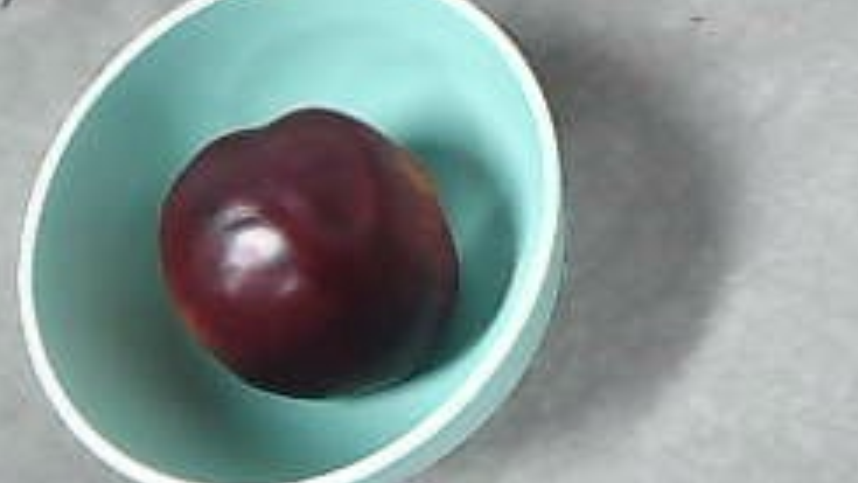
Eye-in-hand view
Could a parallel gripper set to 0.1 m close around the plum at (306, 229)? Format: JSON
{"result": true}

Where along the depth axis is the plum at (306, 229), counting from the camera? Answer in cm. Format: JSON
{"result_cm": 31.1}

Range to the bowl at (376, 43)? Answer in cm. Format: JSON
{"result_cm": 36.5}

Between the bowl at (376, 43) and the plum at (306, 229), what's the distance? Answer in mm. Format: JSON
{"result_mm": 68}

